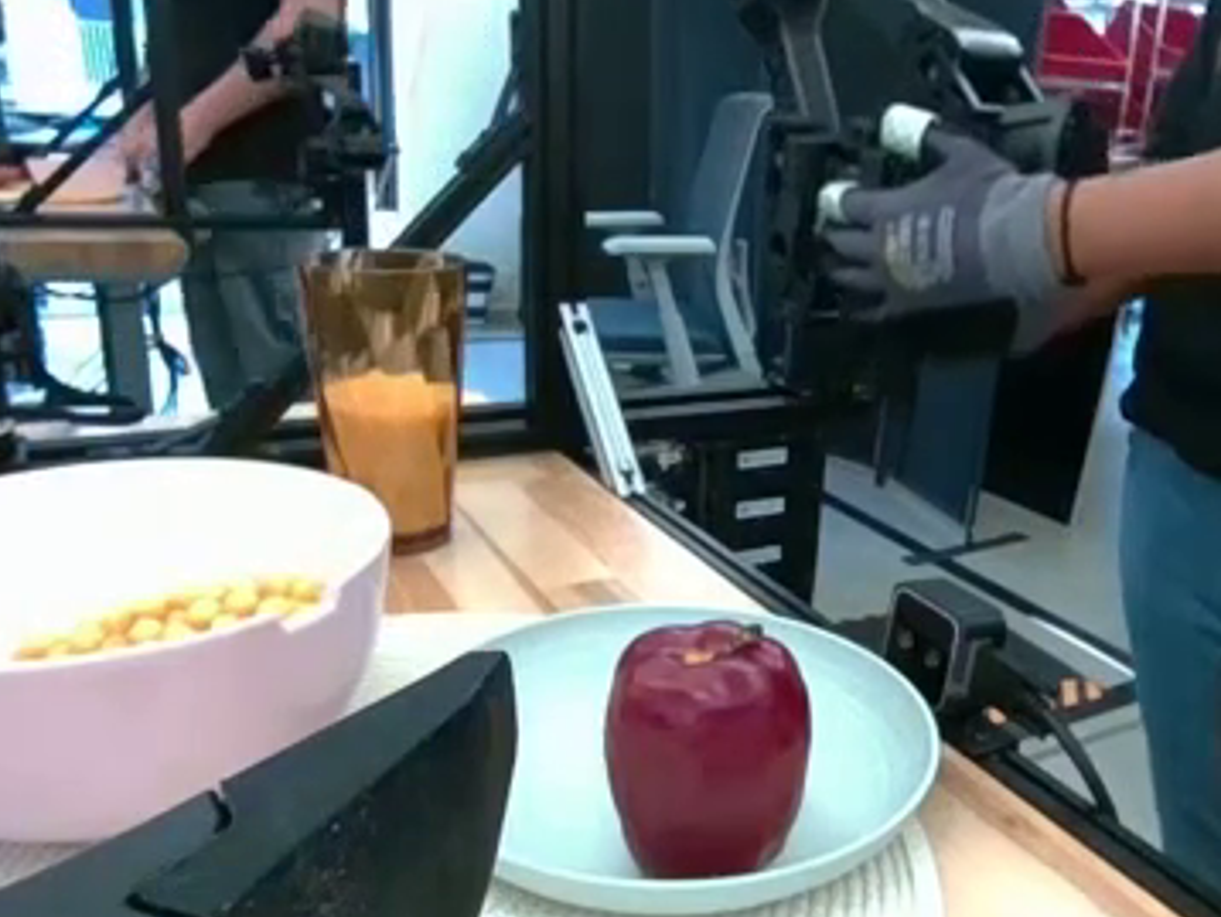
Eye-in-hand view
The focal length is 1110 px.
Question: If only a small patch of counter is free, is the bowl at (49, 751) the better one to put there rather than the apple? Answer in JSON.
Answer: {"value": "no"}

Question: True or false: the apple is not smaller than the bowl at (49, 751) in real life? Answer in JSON.
Answer: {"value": "false"}

